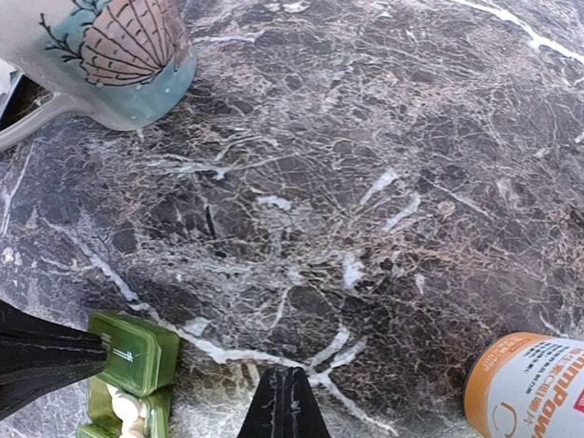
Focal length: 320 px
Weighing pixel (153, 242) against pixel (39, 136) for camera distance, the nearer is pixel (153, 242).
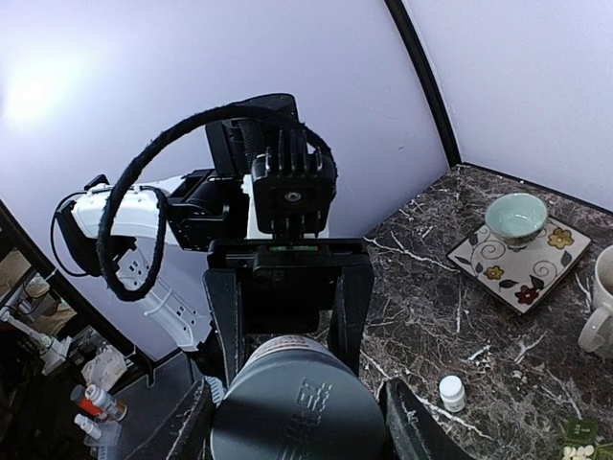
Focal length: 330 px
Weighing pixel (48, 364) against pixel (59, 281) for camera distance, the nearer is pixel (59, 281).
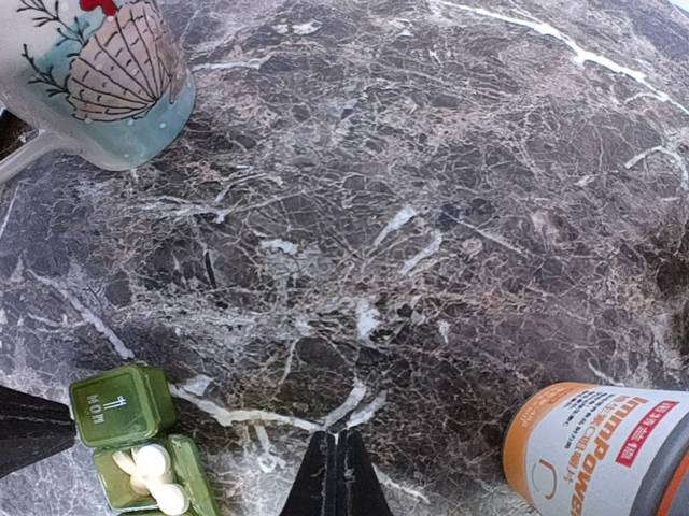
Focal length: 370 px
Weighing pixel (176, 436) against pixel (616, 138) for camera distance, the nearer is pixel (176, 436).
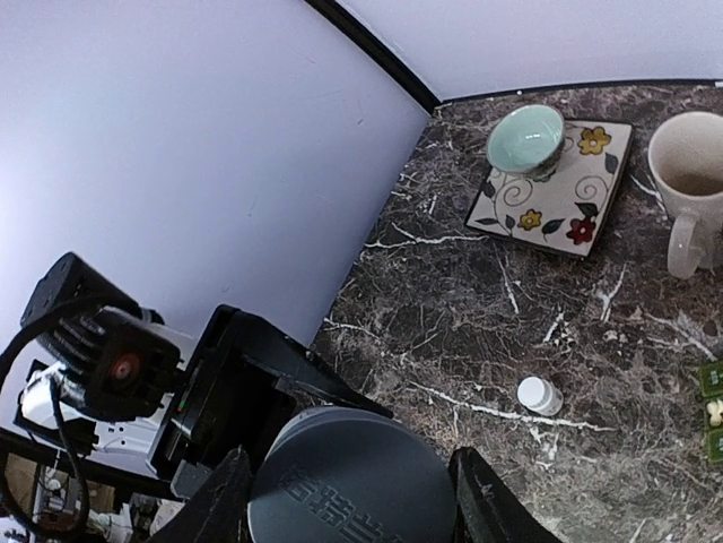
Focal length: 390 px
Weighing pixel (506, 102) against pixel (597, 324) for camera distance, the nearer is pixel (597, 324).
